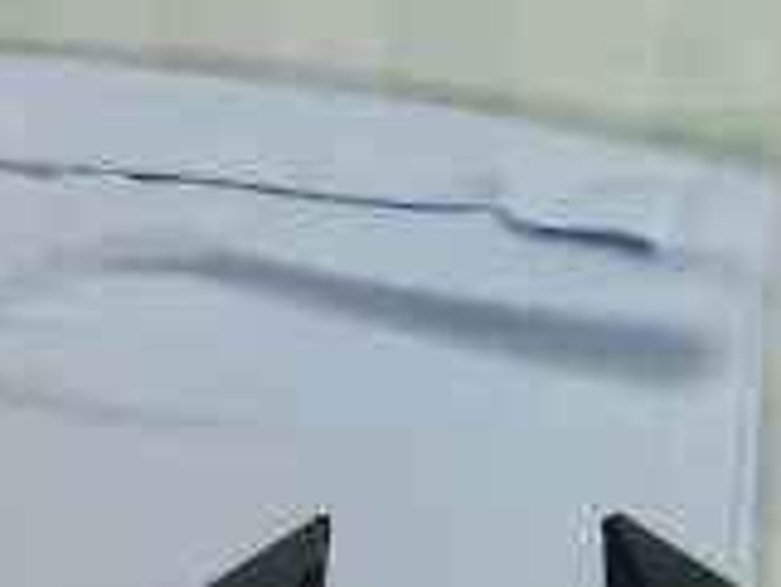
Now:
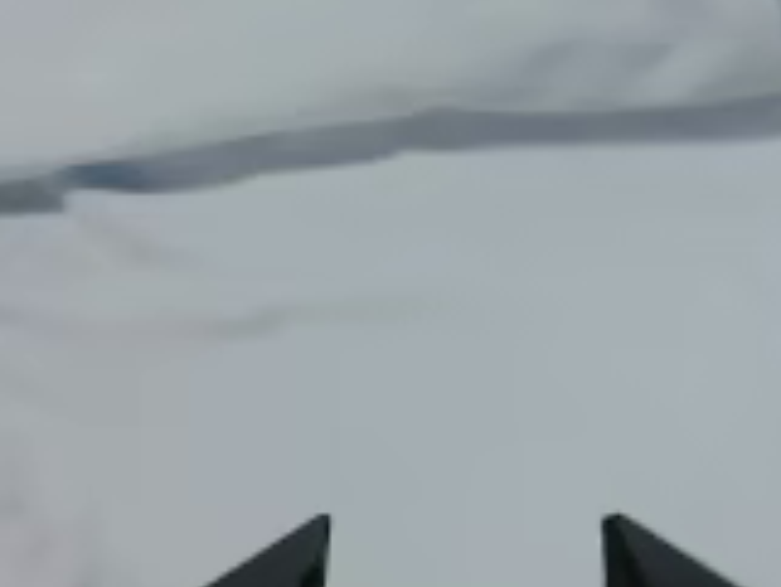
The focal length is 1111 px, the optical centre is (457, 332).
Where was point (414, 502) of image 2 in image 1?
out of view
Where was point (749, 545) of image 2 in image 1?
out of view
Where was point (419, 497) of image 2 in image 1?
out of view
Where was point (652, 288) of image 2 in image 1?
out of view
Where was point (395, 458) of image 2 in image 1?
out of view
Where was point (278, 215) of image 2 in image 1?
out of view
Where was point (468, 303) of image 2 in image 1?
out of view
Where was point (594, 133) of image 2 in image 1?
out of view
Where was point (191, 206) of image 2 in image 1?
out of view
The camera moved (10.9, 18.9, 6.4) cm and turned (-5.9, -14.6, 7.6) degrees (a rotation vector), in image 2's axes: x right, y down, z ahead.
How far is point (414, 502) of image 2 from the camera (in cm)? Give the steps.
In image 1: out of view, so can't triangulate
Depth: about 33.4 cm
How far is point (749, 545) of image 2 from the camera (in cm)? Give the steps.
In image 1: out of view, so can't triangulate
Depth: about 27.9 cm
